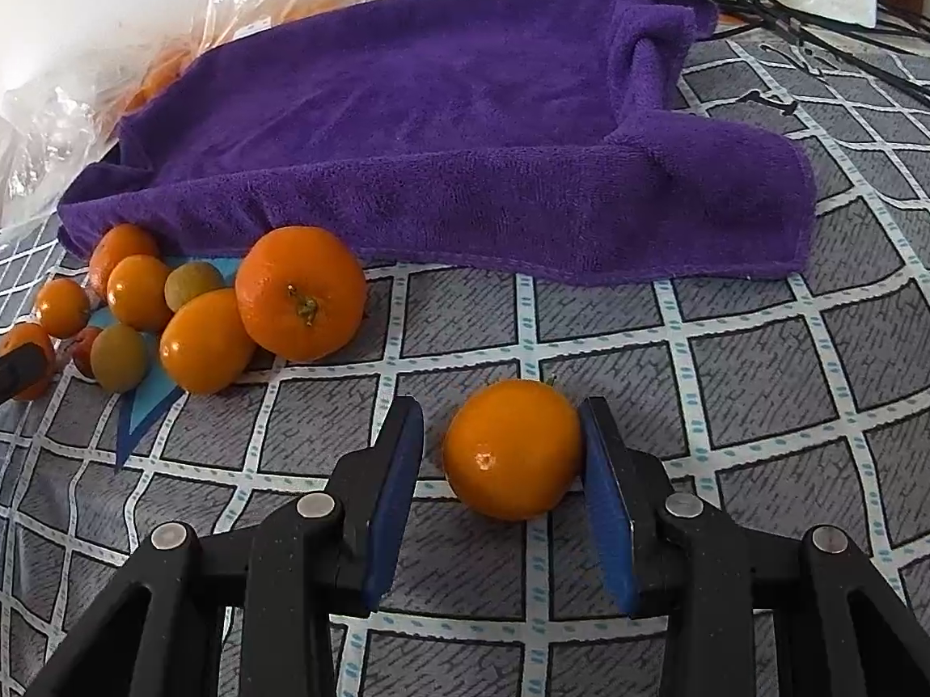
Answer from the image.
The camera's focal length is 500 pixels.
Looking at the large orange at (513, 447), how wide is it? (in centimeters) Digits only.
2.8
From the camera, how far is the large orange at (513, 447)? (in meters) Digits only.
0.096
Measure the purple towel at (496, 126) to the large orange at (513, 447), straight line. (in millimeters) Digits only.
154
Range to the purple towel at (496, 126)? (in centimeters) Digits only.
21.1
